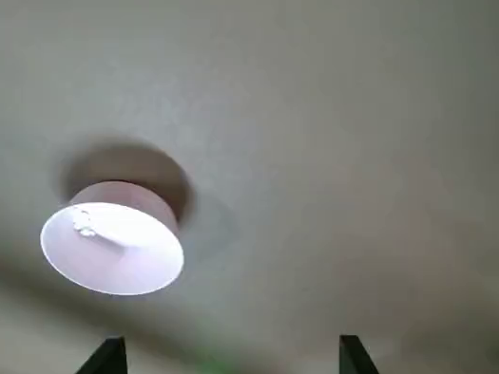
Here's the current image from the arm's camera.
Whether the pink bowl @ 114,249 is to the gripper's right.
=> No
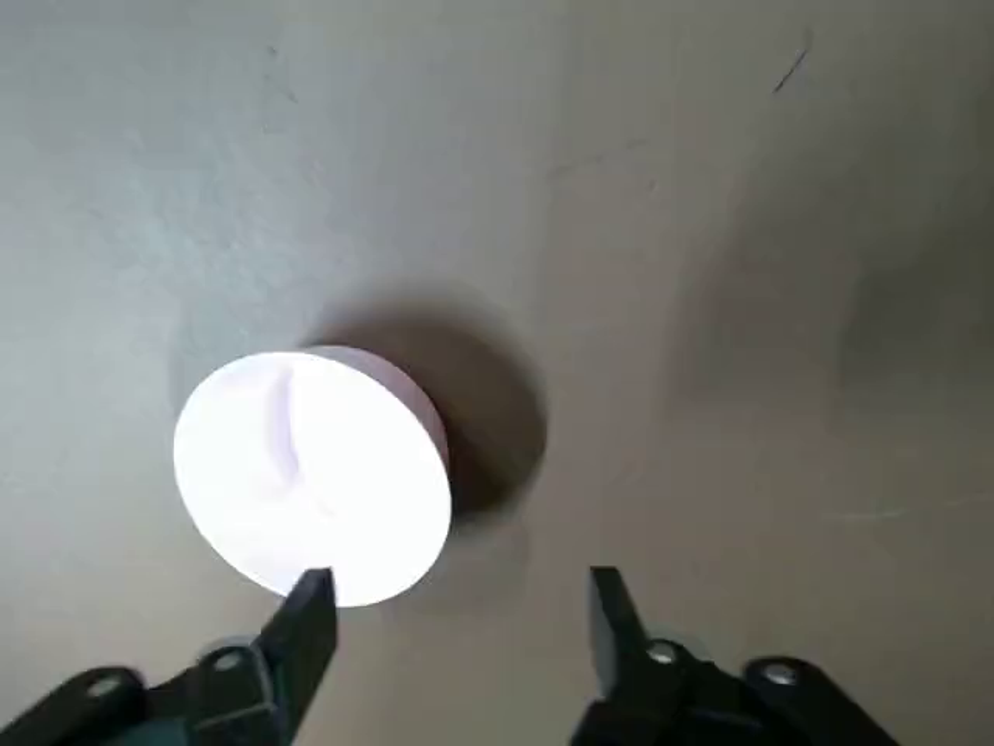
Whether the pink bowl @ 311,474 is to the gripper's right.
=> No
